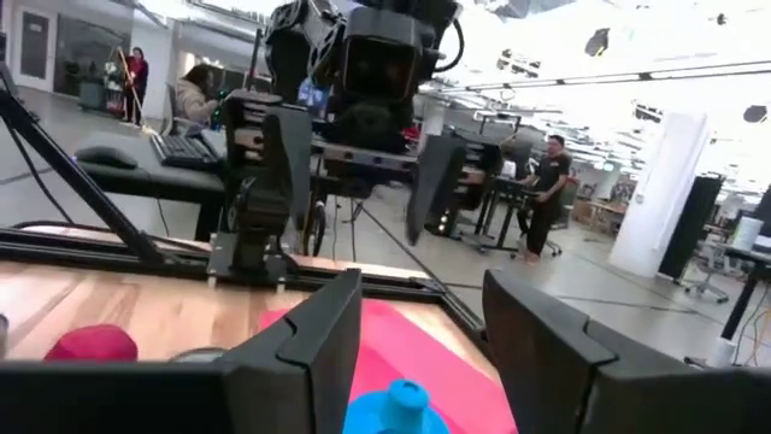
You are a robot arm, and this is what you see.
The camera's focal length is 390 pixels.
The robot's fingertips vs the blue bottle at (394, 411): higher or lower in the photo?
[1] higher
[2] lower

1

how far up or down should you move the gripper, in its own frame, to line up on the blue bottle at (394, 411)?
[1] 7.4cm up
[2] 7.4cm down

2

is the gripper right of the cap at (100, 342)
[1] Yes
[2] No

1

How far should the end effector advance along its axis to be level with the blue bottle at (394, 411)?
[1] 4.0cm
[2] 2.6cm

2

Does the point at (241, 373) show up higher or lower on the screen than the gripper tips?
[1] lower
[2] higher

1

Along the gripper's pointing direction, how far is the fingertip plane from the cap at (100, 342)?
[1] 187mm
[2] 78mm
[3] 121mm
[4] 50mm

1

